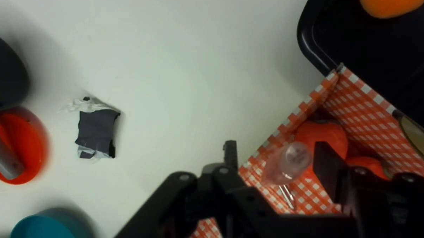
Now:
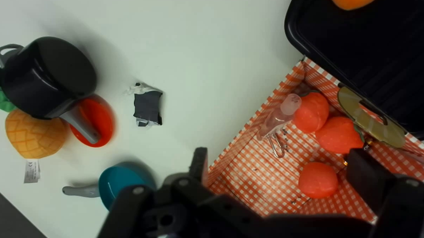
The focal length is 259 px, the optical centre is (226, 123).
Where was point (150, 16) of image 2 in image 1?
[114, 10]
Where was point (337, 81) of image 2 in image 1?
[392, 108]
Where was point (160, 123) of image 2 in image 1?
[112, 155]
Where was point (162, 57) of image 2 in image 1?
[125, 64]
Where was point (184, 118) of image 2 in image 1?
[147, 150]
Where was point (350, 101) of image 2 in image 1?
[421, 138]
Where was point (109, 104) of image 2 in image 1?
[42, 124]
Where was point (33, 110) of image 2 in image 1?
out of view
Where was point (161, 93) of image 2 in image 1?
[118, 113]
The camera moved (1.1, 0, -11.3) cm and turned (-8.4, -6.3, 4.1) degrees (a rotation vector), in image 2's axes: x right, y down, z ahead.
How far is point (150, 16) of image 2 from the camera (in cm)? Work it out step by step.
Match in image 1: (114, 10)
Lens distortion: small
With the camera's turn undone = (114, 10) rotated by (8.4, 6.3, -4.1) degrees = (130, -24)
Disparity in y = -24 - 16 = -40 px
Pixels from centre = -24 - 123 = -147 px
Depth = (focal length · move down - pixels from centre · move ahead) / disparity = (259 · 0 - (-147) · (-11.3)) / (-40) = (0 - 1661.1) / (-40) = -1661.1 / (-40) = 41.5 cm
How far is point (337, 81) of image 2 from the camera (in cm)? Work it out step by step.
Match in image 1: (392, 108)
Lens distortion: small
With the camera's turn undone = (392, 108) rotated by (8.4, 6.3, -4.1) degrees = (437, 52)
Disparity in x = 437 - 337 = 100 px
Pixels from centre = 437 - 226 = 211 px
Depth = (focal length · move right - pixels from centre · move ahead) / disparity = (259 · 1.1 - 211 · (-11.3)) / 100 = (284.9 - (-2384.3)) / 100 = 2669.2 / 100 = 26.7 cm
